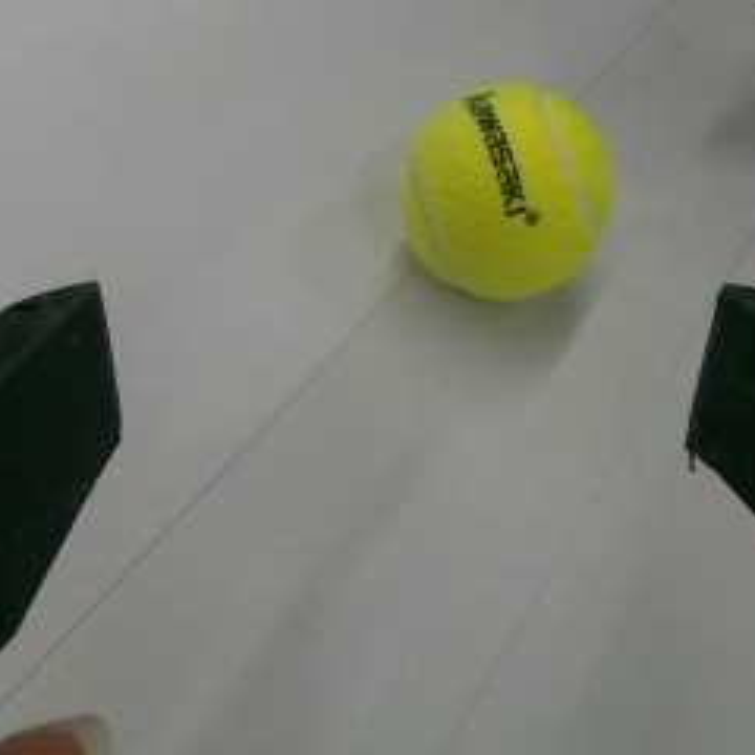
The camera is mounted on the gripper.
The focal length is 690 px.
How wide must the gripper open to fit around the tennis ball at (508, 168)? approximately 62 millimetres
